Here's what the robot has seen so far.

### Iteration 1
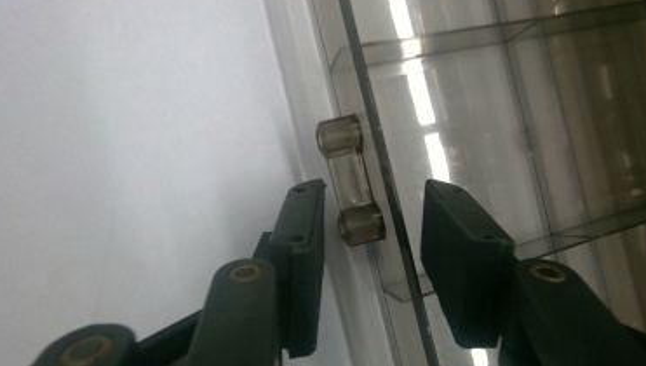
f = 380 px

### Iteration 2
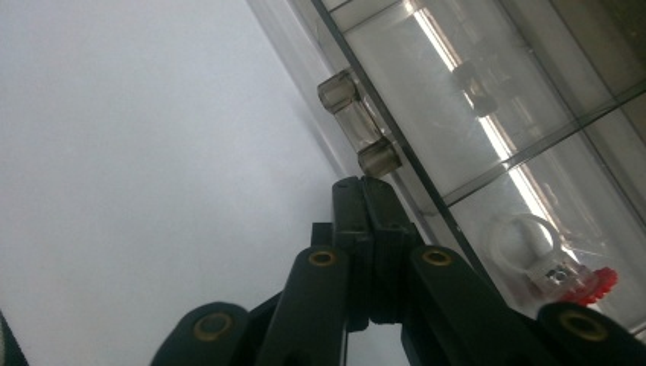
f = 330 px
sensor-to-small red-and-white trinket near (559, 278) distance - 10.6 centimetres.
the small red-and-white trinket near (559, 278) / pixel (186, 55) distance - 15.1 centimetres.
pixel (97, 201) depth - 12.0 centimetres.
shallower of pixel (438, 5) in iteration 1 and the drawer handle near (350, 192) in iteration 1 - The drawer handle near (350, 192) in iteration 1.
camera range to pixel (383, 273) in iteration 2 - 7.1 centimetres.
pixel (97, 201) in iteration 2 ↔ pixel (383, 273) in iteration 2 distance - 10.8 centimetres.
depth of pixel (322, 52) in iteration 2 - 12.3 centimetres.
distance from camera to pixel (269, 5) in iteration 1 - 11.7 centimetres.
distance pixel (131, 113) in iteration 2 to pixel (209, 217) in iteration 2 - 4.9 centimetres.
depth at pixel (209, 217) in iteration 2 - 11.9 centimetres.
